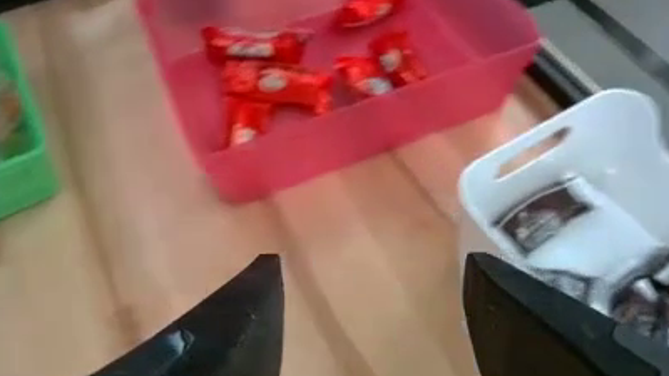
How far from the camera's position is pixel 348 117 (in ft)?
1.124

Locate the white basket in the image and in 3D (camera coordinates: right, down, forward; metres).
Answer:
[641,254], at (0.192, 0.042, 0.337)

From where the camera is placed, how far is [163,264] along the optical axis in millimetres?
348

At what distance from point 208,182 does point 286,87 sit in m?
0.094

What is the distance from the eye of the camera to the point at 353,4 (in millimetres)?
458

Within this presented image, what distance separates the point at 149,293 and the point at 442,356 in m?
0.181

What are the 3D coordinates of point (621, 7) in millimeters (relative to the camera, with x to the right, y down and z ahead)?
(963, -607, 1813)

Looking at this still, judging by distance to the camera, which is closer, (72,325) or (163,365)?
(163,365)

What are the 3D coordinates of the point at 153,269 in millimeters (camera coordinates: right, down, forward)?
(-116, 52, 346)

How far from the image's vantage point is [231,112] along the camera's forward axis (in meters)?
0.408

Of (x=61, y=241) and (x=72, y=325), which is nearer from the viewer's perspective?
(x=72, y=325)

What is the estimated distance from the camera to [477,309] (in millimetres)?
100

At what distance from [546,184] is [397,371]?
15.4 centimetres

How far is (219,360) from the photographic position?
0.211 feet

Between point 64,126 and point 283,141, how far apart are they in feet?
0.655

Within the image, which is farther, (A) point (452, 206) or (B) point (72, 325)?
(A) point (452, 206)

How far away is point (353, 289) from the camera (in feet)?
1.099

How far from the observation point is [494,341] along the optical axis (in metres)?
0.092
